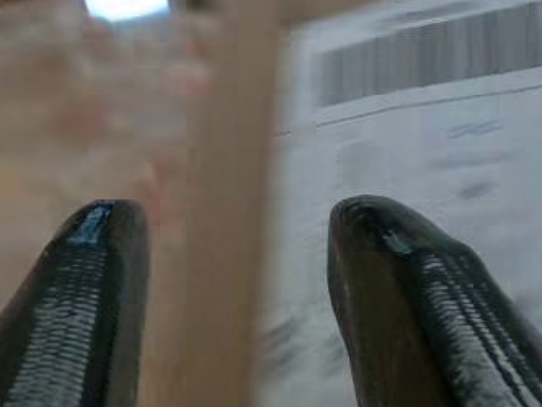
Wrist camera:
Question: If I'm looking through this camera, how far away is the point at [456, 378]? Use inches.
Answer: 2.5

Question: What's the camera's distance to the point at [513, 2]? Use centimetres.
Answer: 15.3

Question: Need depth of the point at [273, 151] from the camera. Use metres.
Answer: 0.149

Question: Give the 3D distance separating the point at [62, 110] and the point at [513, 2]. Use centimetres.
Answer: 36.2

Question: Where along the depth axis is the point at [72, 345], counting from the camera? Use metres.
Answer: 0.061

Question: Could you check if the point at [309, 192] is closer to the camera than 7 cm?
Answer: Nope

